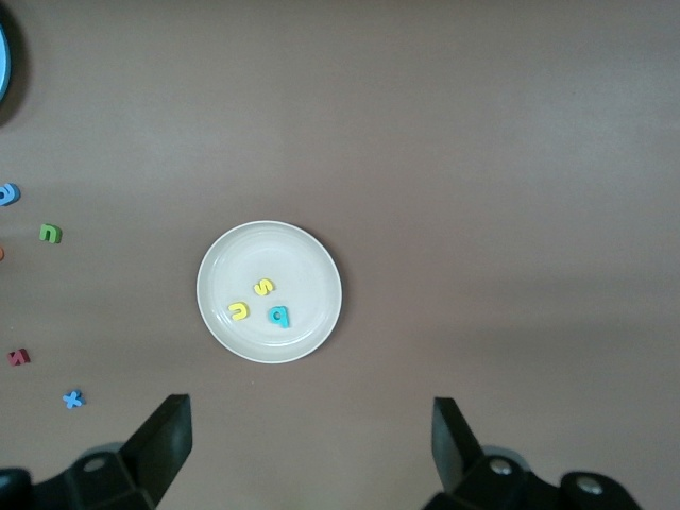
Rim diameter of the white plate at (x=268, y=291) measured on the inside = 18.7 centimeters
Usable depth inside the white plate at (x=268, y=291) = 1.7 centimeters
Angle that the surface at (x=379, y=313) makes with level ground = 0°
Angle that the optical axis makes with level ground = 81°
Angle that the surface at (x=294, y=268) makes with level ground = 2°
